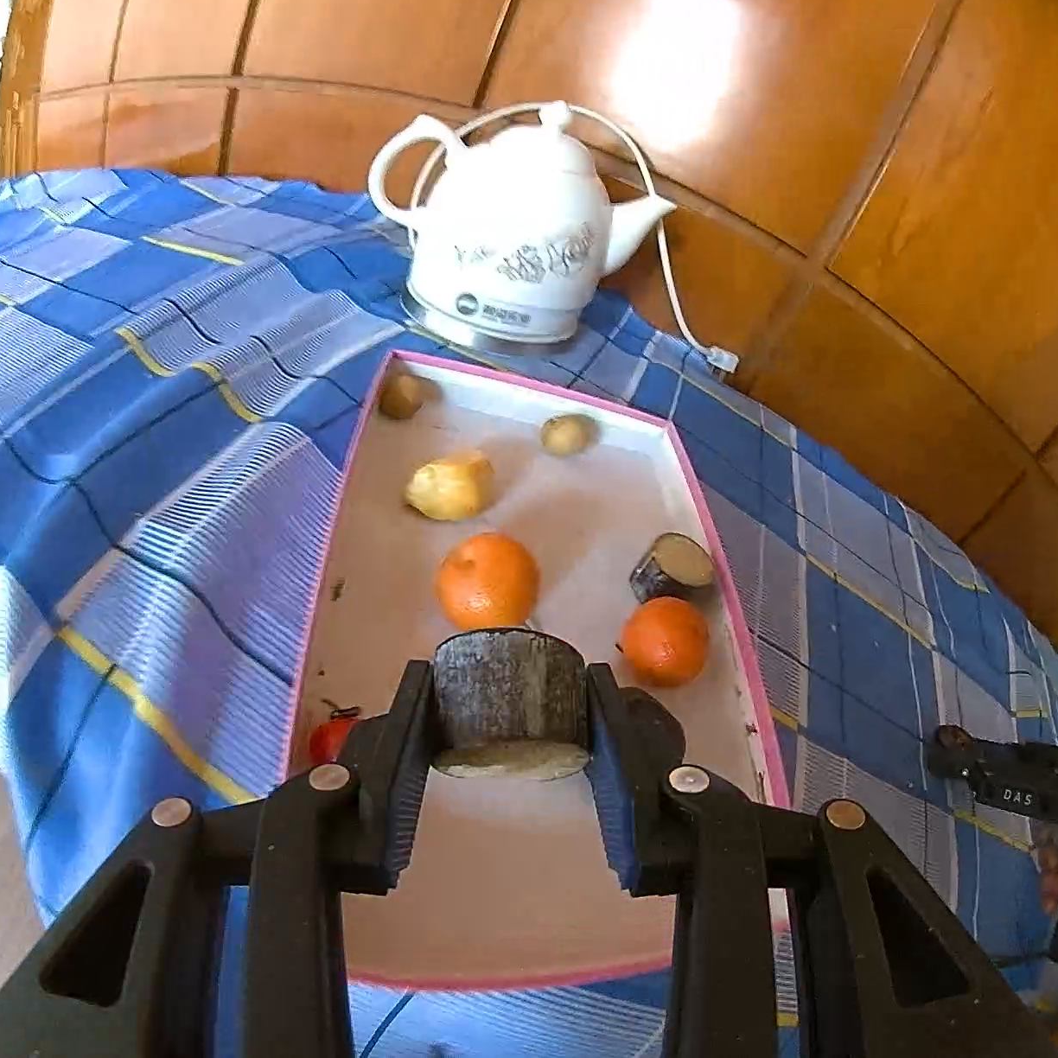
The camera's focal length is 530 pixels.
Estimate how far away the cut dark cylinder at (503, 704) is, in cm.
11.0
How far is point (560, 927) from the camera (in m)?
0.152
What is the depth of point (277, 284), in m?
0.358
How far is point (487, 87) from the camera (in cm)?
41.7
